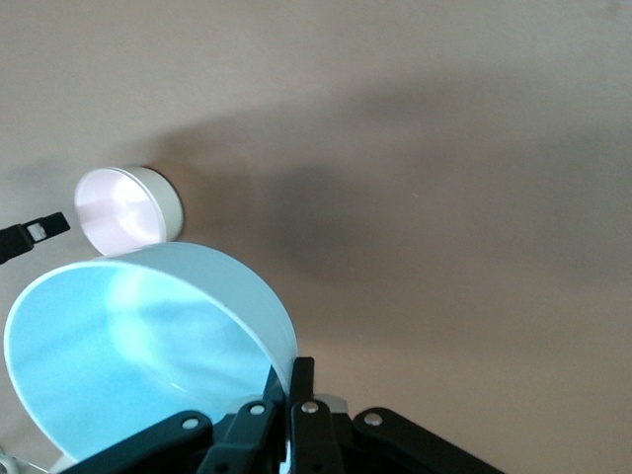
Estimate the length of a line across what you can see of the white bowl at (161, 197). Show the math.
True size ~ 11.4 cm
Edges: (79, 219), (177, 193)
Size in pixels = sqrt((177 - 79)**2 + (219 - 193)**2) = 101 px
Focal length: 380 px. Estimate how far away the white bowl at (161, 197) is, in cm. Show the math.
Depth = focal length * true size / size in pixels = 380 * 11.4 / 101 = 42.9 cm
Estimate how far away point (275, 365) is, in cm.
13.4
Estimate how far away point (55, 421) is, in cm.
15.2
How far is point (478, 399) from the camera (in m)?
0.403
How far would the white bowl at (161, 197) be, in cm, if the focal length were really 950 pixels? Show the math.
Depth = focal length * true size / size in pixels = 950 * 11.4 / 101 = 107.2 cm
